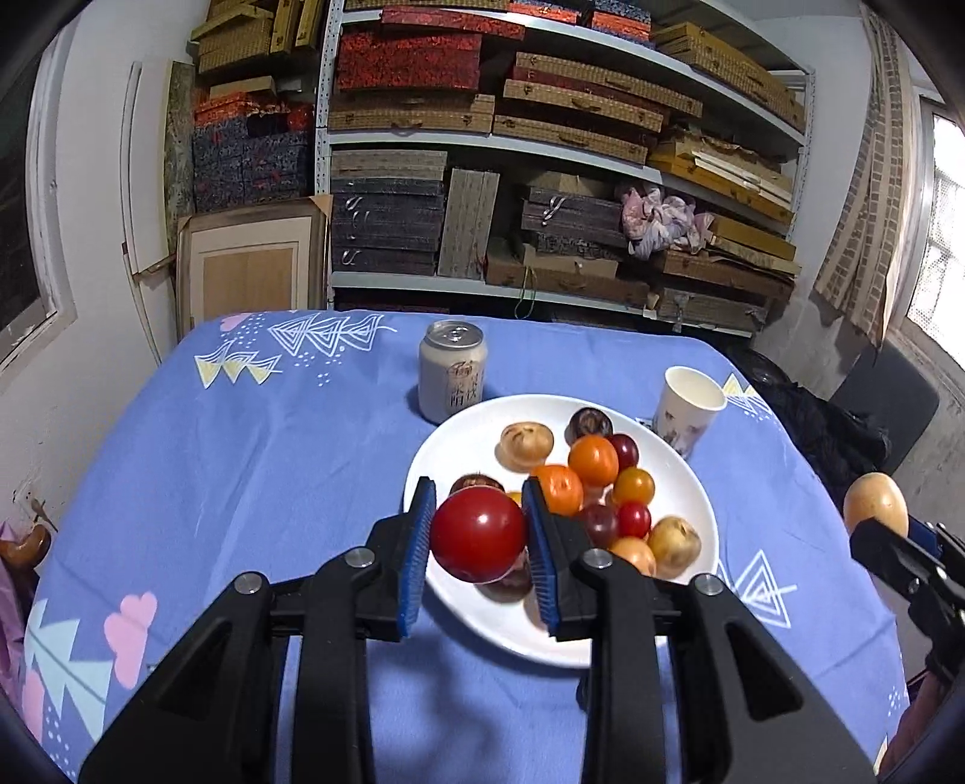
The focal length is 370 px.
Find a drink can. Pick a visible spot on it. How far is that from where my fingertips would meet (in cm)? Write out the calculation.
Where the fingertips would meet: at (476, 493), depth ~ 13.1 cm
Drink can: at (453, 371), depth ~ 32.8 cm
Ahead = object depth - fingertip depth = 32.8 - 13.1 = 19.7 cm
Right of the fingertips ~ -2.1 cm
Down from the fingertips ~ -5.7 cm
Straight-line distance = sqrt(ahead**2 + right**2 + down**2) = sqrt(19.7**2 + (-2.1)**2 + (-5.7)**2) = 20.6 cm
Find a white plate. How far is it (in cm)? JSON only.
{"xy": [450, 447], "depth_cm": 30.7}
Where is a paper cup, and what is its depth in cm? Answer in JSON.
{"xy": [689, 409], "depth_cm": 30.8}
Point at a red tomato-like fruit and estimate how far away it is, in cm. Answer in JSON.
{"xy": [478, 534], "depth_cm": 10.1}
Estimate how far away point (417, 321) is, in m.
0.50
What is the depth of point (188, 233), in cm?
95.8
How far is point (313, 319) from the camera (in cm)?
49.2
